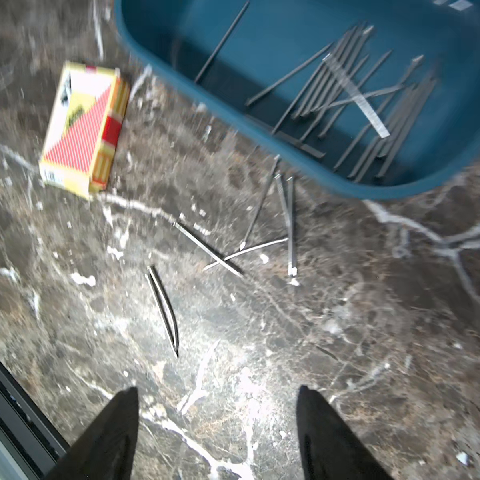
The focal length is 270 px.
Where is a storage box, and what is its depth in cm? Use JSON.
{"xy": [93, 92], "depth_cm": 24.9}
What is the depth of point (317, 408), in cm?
8.0
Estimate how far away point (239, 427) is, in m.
0.221
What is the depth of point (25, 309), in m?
0.293
